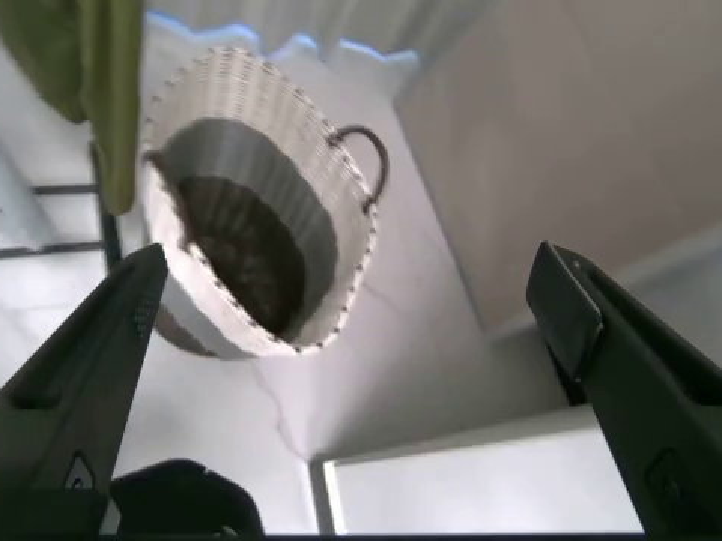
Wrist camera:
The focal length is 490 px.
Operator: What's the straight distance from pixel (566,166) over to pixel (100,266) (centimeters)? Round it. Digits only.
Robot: 107
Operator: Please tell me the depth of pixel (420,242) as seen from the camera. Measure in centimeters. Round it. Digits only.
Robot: 144
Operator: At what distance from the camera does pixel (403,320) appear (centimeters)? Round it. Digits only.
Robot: 131
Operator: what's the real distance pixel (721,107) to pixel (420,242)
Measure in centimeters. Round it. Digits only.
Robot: 73
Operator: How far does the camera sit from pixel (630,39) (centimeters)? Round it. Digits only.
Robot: 105
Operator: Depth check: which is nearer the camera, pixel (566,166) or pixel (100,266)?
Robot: pixel (100,266)
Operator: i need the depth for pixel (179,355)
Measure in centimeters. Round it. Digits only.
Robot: 100
